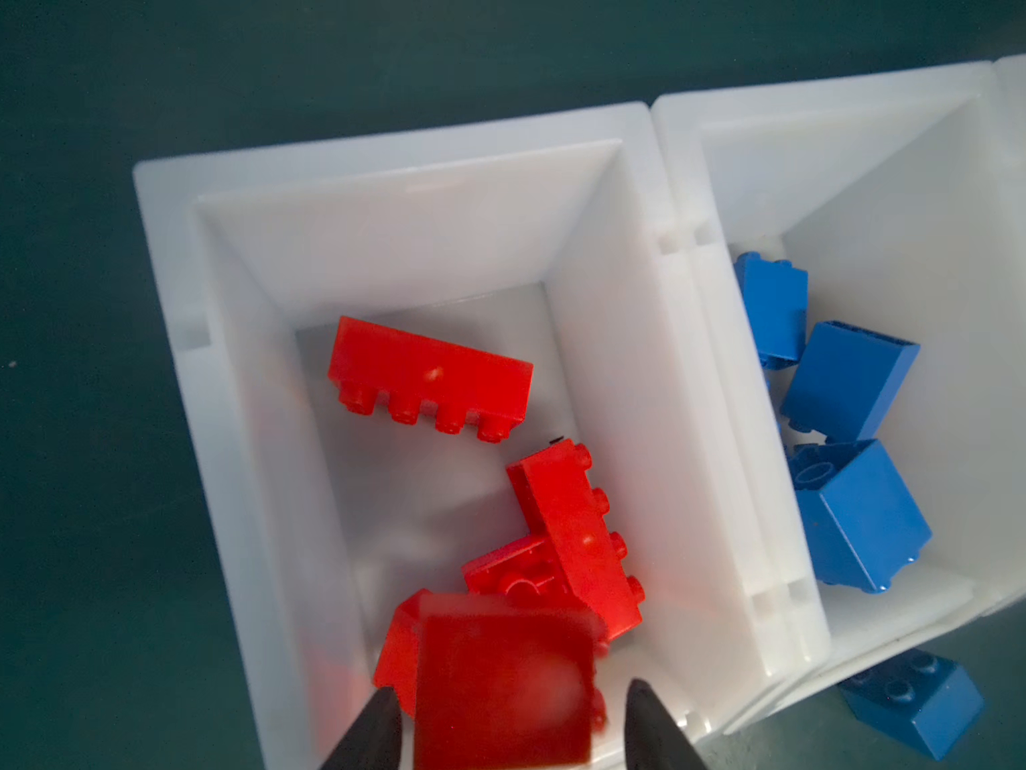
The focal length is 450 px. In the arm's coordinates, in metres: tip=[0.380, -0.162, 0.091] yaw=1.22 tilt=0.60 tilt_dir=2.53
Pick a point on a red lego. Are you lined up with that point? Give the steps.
Red lego: pixel (409, 370)
Where the gripper would land if it went straight down: (506, 693)
Gap right in the picture ≈ -0.022 m
Gap up in the picture ≈ 0.076 m
Picture right, in the arm's axes = (cos(yaw), sin(yaw)) = (cos(1.22), sin(1.22)) = (0.344, 0.939)
Picture up, in the arm's axes = (-sin(yaw), cos(yaw)) = (-0.939, 0.344)
Move = gap right × picture right + gap up × picture up = -0.022 × (0.344, 0.939) + 0.076 × (-0.939, 0.344) = (-0.079, 0.005) m
Target = tip + move = (0.380, -0.162) + (-0.079, 0.005) = (0.301, -0.157) m
Length of the move = √((-0.079)² + 0.005²) = 0.079 m
Lined up (within 0.02 m)? 0.079 ≥ 0.02, so no
